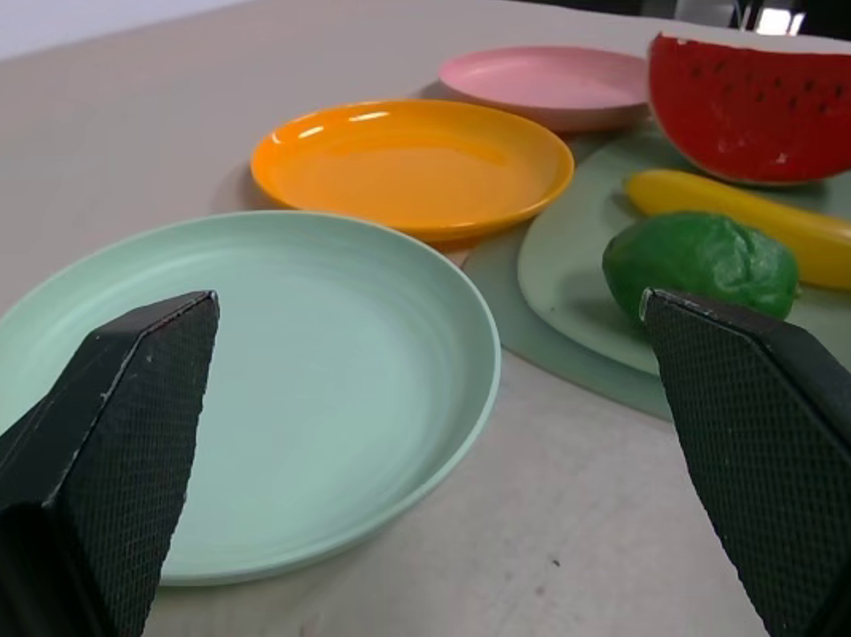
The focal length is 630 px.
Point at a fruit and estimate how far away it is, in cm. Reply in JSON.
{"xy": [751, 115], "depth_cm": 36.5}
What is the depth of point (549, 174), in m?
0.354
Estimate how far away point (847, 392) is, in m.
0.063
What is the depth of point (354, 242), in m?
0.292
